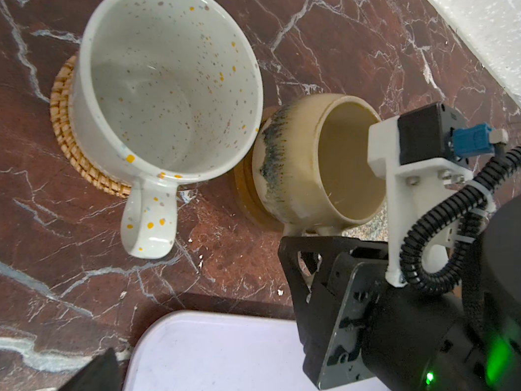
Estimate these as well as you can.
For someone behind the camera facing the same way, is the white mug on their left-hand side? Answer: yes
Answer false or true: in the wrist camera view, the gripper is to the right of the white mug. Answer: true
